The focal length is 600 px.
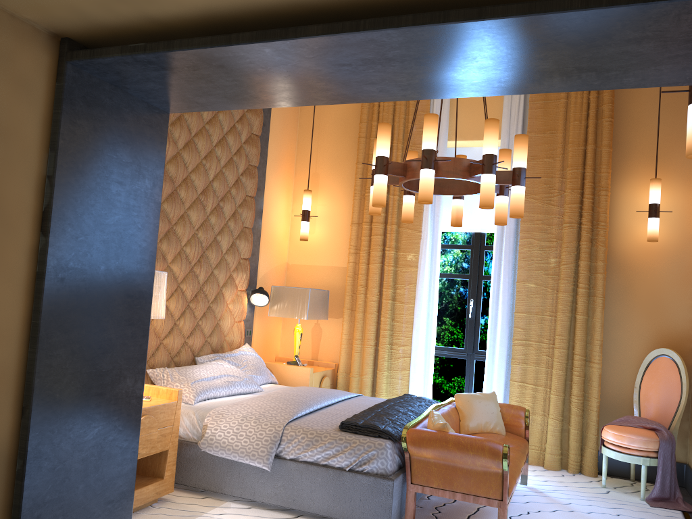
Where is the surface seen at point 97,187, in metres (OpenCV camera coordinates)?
(-0.96, -0.33, 2.32)

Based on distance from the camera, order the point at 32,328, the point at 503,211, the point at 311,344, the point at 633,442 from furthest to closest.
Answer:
the point at 311,344 > the point at 633,442 > the point at 503,211 > the point at 32,328

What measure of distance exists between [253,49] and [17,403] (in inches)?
57.1

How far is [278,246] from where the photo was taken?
6338 millimetres

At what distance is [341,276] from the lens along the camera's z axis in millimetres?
6289

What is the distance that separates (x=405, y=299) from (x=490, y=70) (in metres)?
4.04

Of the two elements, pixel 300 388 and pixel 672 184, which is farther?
pixel 672 184

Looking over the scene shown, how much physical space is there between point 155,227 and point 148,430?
141cm

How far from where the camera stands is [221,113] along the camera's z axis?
5087 millimetres

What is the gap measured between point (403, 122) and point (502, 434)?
3.12 meters

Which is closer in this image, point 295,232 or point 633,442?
point 633,442

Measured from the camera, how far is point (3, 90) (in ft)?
6.46

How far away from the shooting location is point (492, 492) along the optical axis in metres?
3.37

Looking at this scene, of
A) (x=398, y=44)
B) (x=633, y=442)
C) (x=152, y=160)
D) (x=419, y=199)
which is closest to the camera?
(x=398, y=44)

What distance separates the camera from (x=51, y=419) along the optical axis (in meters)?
2.17

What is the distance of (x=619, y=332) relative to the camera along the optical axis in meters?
5.28

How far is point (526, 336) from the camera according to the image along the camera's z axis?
543 cm

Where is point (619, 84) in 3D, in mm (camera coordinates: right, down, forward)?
(896, -616, 1963)

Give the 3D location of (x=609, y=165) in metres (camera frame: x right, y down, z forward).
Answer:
(2.30, -0.93, 5.24)

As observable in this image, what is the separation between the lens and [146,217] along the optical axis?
2585mm

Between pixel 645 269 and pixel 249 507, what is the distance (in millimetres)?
3865

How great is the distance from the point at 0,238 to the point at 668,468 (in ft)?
15.3

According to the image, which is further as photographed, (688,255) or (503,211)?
(688,255)
